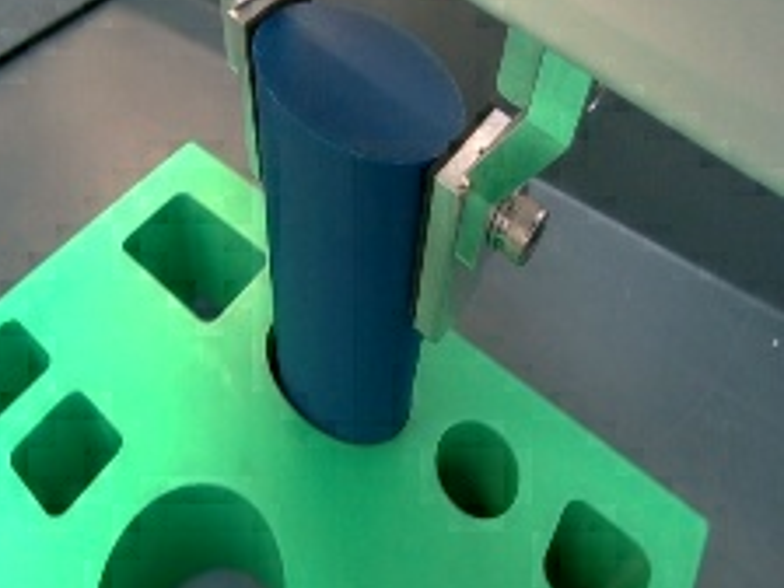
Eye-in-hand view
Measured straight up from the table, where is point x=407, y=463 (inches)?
~2.0 inches
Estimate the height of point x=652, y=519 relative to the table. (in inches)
~1.9 inches
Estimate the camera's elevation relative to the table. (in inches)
~8.1 inches
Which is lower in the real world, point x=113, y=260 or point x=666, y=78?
Point x=113, y=260
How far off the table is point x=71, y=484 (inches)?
~0.7 inches
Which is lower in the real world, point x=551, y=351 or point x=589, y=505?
Point x=551, y=351
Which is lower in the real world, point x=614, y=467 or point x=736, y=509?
Point x=736, y=509
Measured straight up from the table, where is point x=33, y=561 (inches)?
~1.9 inches
